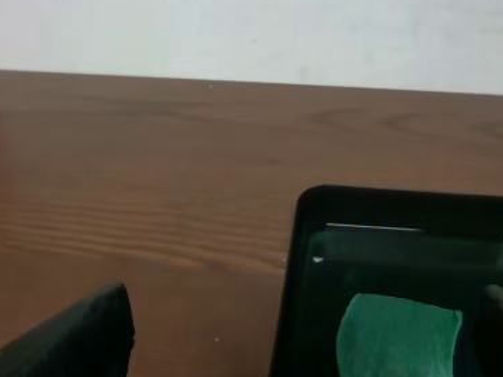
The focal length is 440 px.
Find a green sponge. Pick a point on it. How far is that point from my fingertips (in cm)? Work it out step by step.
Where the fingertips would meet: pixel (299, 308), depth ≈ 9.5 cm
Green sponge: pixel (399, 332), depth ≈ 24.3 cm
Forward = object depth - fingertip depth = 24.3 - 9.5 = 14.8 cm
Right of the fingertips ≈ 5.4 cm
Down from the fingertips ≈ 6.6 cm
Distance = √(forward² + right² + down²) = √(14.8² + 5.4² + 6.6²) = 17.1 cm
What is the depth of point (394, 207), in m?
0.346
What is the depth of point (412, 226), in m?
0.351
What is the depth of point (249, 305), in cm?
29.6
